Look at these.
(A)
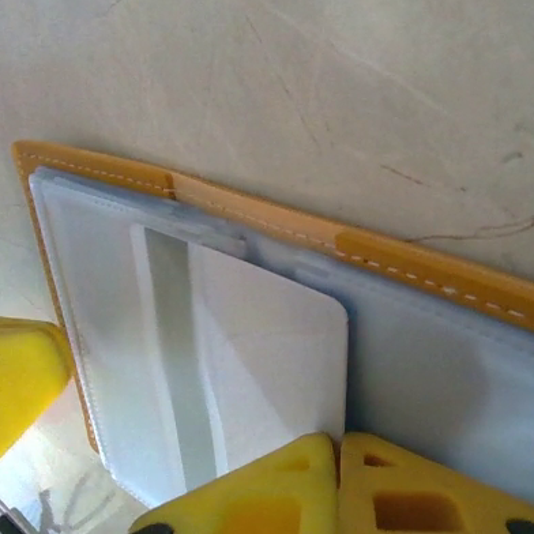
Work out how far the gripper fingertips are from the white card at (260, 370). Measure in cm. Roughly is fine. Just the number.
2
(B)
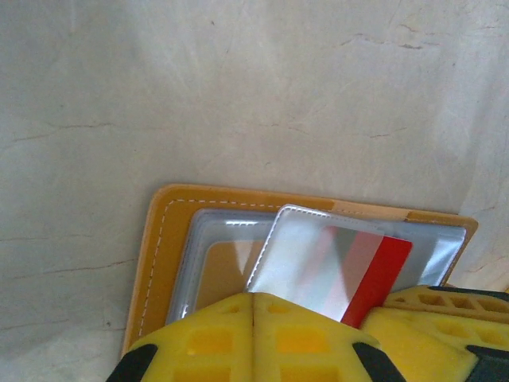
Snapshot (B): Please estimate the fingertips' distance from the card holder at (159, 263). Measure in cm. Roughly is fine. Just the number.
3
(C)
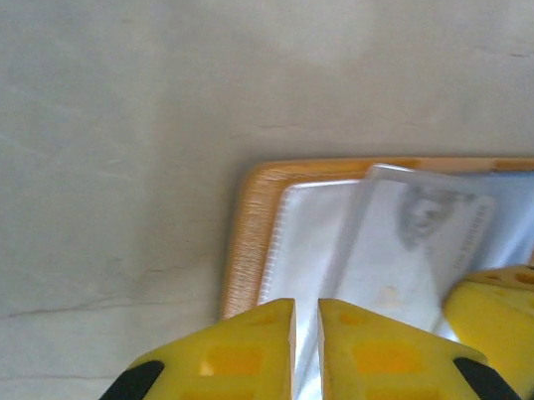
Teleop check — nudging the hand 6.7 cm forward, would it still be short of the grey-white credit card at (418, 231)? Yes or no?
No
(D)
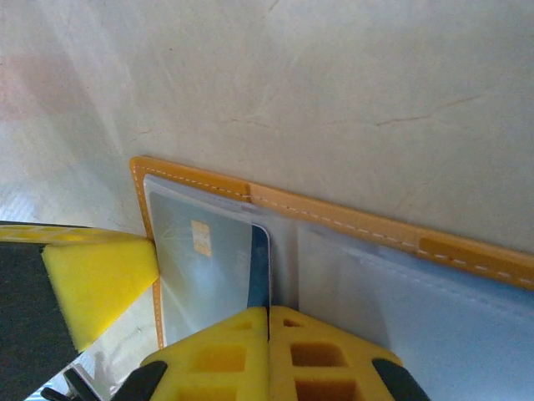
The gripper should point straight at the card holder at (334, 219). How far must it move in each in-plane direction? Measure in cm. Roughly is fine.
1 to the right, 4 up
